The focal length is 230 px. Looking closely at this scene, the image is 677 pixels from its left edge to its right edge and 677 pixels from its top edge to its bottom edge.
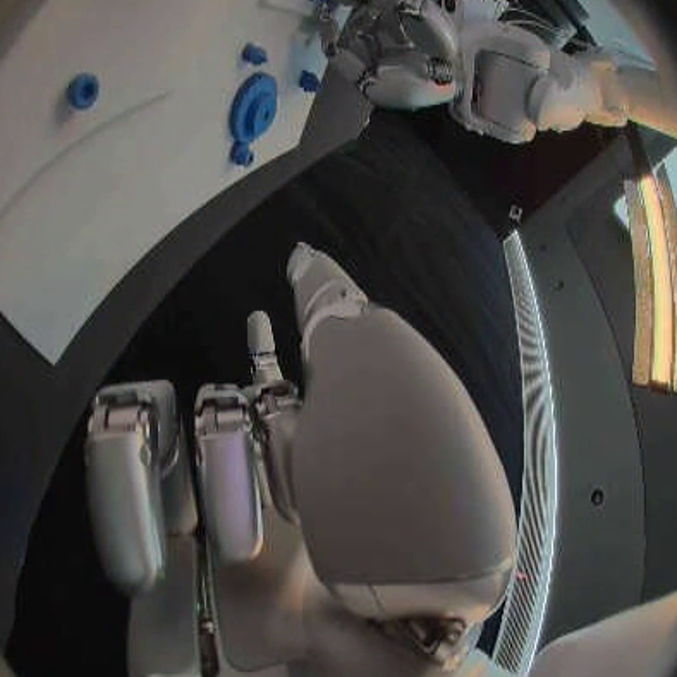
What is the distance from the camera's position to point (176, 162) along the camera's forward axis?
144mm

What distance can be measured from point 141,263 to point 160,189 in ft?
0.233

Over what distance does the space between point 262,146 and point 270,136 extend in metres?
0.017

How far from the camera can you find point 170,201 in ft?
0.543

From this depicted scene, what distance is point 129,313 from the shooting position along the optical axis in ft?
0.611

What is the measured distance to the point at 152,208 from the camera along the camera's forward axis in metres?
0.147

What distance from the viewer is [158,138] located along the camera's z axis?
0.114 meters

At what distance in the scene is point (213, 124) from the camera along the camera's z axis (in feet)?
0.514

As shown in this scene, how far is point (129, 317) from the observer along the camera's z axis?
0.188m

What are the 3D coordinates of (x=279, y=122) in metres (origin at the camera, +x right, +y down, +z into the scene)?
(-0.073, -0.227, 0.249)

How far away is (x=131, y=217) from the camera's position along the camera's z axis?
12.9cm

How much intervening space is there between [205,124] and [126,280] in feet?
0.450

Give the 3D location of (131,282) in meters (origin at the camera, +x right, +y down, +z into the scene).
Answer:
(-0.204, -0.050, 0.171)

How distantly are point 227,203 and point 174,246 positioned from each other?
0.094 metres

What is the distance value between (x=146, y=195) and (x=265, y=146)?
0.177 metres

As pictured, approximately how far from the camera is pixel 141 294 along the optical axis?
0.640ft

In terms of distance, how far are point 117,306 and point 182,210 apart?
10.1 cm

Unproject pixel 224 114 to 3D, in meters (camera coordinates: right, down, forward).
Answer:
(-0.100, -0.167, 0.159)
